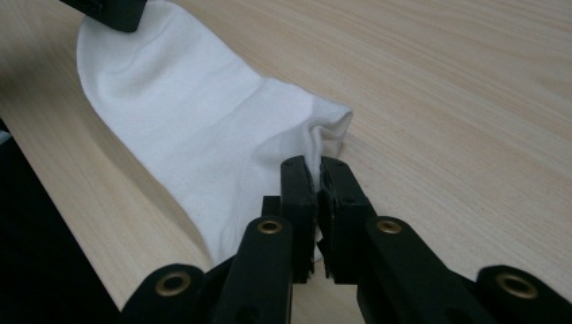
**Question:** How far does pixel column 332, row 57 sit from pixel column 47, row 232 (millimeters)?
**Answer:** 268 millimeters.

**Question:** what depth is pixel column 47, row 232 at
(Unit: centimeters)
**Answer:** 24.3 centimeters.

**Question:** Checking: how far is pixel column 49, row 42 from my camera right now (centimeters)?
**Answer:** 24.2 centimeters.

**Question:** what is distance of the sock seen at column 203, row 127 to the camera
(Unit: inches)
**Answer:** 6.5 inches.

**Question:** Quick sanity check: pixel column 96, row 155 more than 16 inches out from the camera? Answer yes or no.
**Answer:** No.

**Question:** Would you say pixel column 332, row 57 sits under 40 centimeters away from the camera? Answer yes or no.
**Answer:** Yes.

